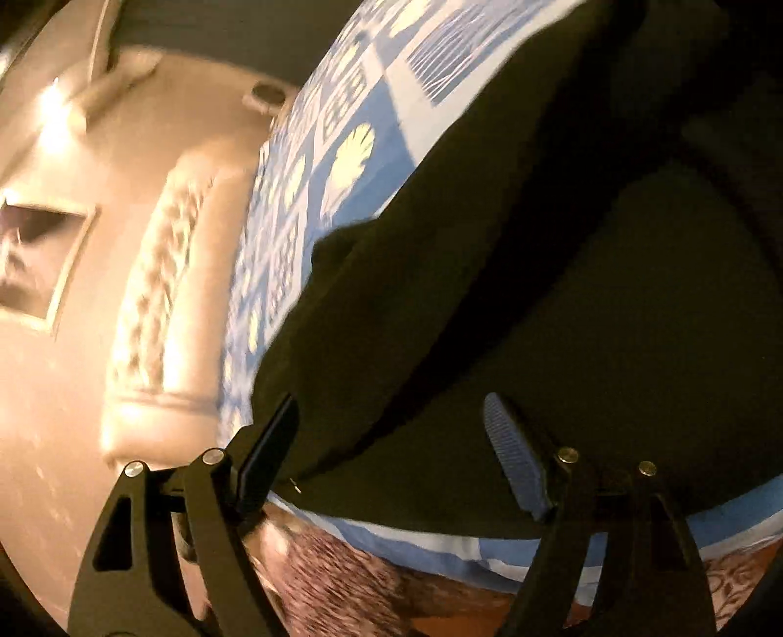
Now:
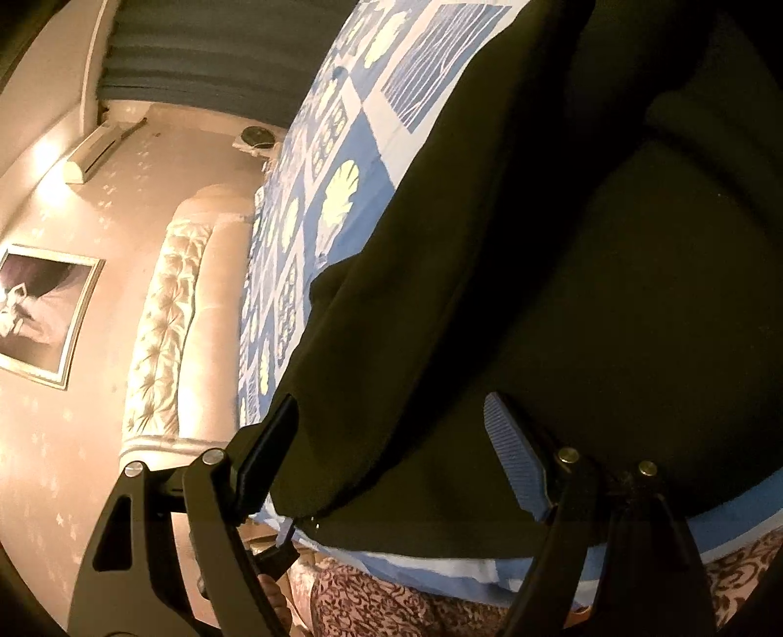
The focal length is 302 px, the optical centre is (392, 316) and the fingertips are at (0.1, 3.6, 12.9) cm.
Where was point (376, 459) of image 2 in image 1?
[364, 433]
